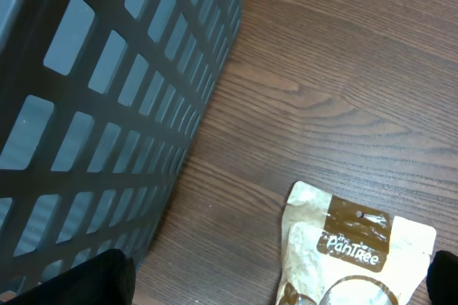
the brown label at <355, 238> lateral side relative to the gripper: Right
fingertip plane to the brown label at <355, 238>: 0.167 m
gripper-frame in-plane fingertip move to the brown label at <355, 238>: Right 0.087 m, down 0.130 m
